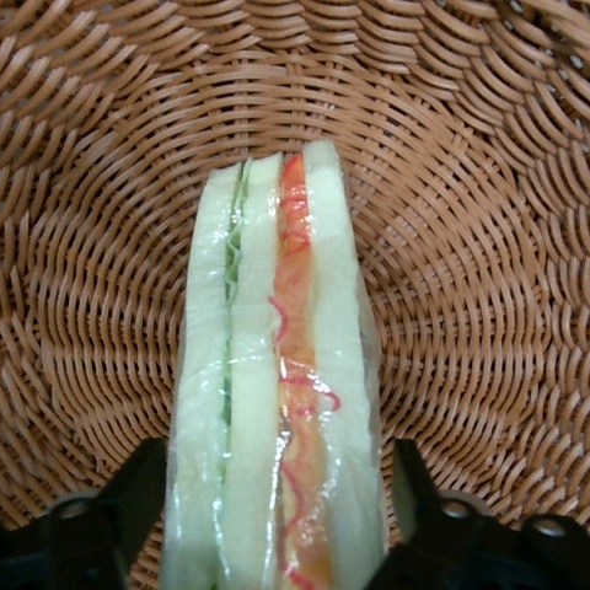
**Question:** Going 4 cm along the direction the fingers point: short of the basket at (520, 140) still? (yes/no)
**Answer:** No.

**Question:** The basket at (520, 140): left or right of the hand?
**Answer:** Right.

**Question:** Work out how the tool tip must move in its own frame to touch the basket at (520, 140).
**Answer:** Right: 8.2 cm, up: 10.6 cm, forward: 1.7 cm.

